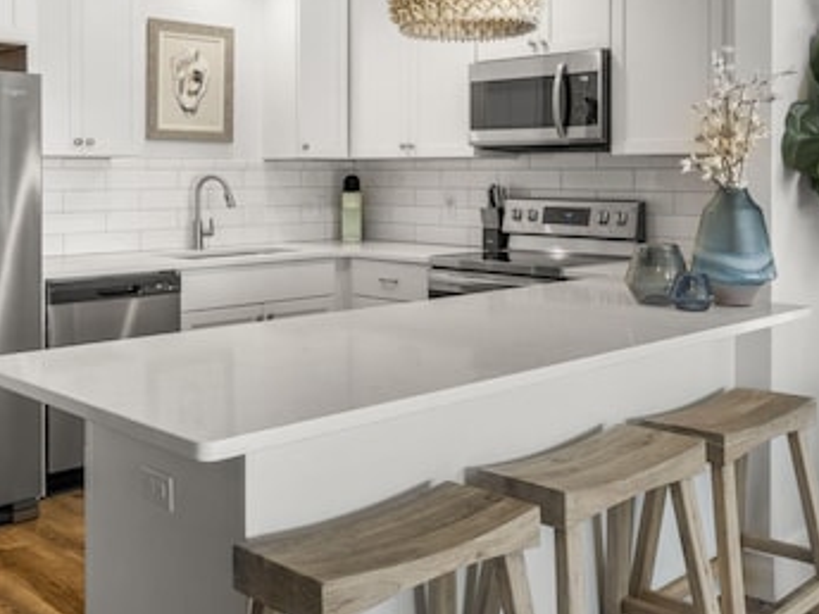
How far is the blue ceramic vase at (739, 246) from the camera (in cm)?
282.6
